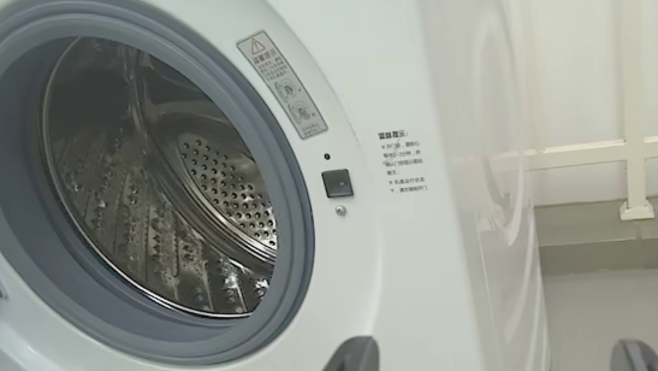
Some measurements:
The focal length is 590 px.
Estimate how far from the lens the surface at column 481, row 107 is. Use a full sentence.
The depth of the surface at column 481, row 107 is 562 mm.

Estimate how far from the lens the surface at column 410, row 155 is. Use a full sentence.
The depth of the surface at column 410, row 155 is 448 mm.

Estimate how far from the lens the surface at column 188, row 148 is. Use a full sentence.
The depth of the surface at column 188, row 148 is 991 mm.

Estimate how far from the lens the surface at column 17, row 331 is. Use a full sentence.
The depth of the surface at column 17, row 331 is 704 mm.

